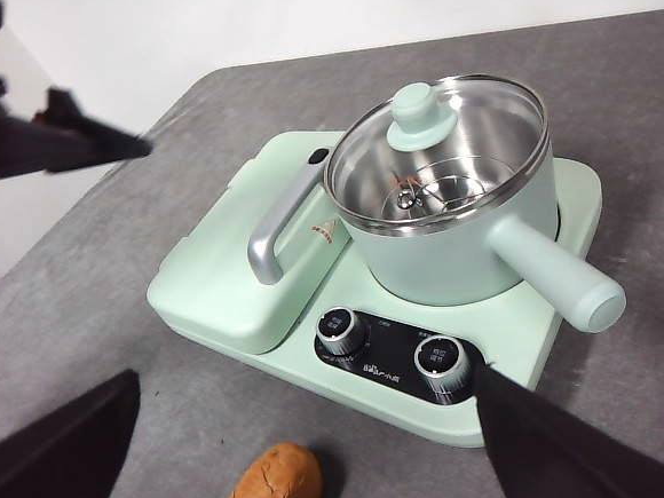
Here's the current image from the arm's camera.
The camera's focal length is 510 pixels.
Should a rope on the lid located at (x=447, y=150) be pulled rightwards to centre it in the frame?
no
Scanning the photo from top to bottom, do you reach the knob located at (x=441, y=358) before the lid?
no
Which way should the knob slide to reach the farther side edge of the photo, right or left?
left
